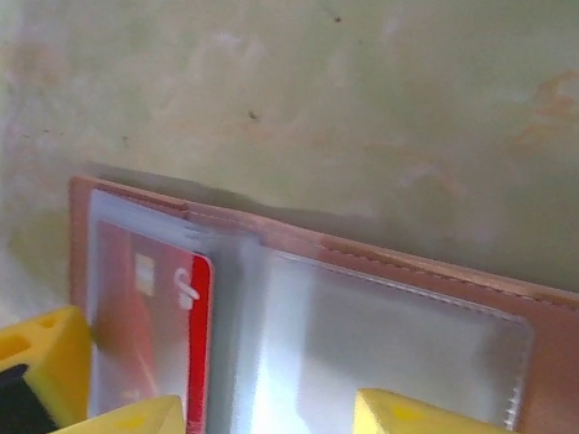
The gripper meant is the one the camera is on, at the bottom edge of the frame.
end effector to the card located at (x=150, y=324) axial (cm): 6
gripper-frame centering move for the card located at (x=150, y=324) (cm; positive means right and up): (-4, -2)
